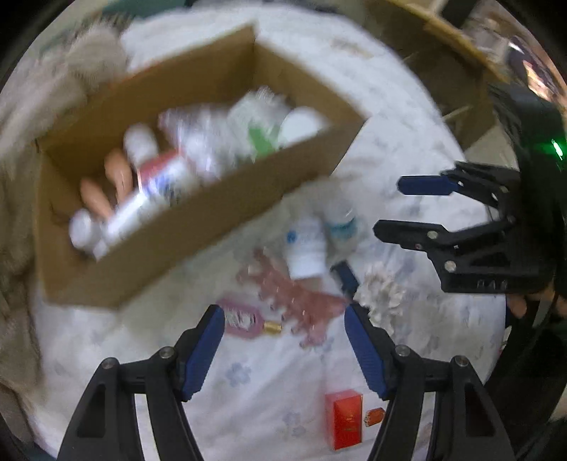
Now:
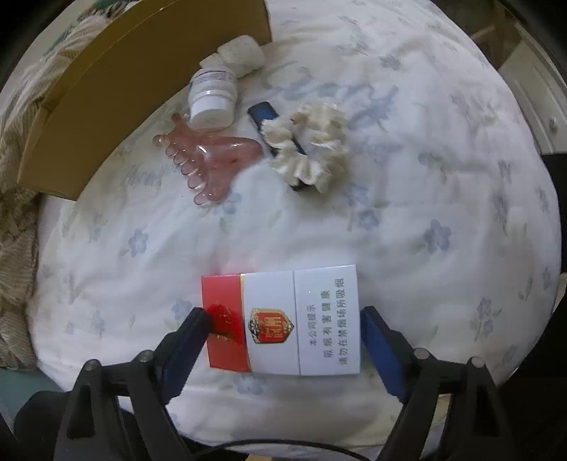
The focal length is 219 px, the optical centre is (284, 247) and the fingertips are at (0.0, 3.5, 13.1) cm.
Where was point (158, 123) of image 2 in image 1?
[234, 252]
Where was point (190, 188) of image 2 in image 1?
[293, 334]
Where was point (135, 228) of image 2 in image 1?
[232, 361]
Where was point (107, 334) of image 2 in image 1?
[205, 446]
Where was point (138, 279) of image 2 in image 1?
[244, 406]
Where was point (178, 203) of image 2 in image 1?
[280, 344]
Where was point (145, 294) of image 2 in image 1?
[253, 415]
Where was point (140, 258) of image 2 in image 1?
[244, 389]
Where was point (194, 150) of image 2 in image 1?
[294, 301]
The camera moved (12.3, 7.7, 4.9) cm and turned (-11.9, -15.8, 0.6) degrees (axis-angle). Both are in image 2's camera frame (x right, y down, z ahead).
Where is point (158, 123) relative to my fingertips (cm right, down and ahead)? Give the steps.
In image 1: (234, 252)
Lens distortion: too large to triangulate
Depth by eye ≈ 15.1 cm
Right of the camera ≈ -11.5 cm
Down from the camera ≈ -11.3 cm
From the fingertips = (right, down, depth) - fingertips = (-11.5, -11.3, 15.1) - (0.0, 3.5, 13.1) = (-11.5, -14.8, 2.0) cm
Is that point where the fingertips would close? no
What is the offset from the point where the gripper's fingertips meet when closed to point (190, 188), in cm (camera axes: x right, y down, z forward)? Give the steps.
In image 1: (293, 334)
Lens distortion: small
With the camera's turn undone = (293, 334) rotated by (11.9, 15.8, -0.6) degrees = (354, 287)
Shift in x = 354 - 190 = 164 px
Pixels from centre = 354 - 284 = 70 px
Depth = (focal length · move right - pixels from centre · move ahead) / shift = (219 · 12.3 - 70 · 4.9) / 164 = (2693.7 - 343) / 164 = 2350.7 / 164 = 14.3 cm
Right of the camera ≈ -6.8 cm
Down from the camera ≈ -4.3 cm
From the fingertips = (right, down, depth) - fingertips = (-6.8, -4.3, 14.3) - (0.0, 3.5, 13.1) = (-6.8, -7.8, 1.2) cm
Is that point where the fingertips would close? no
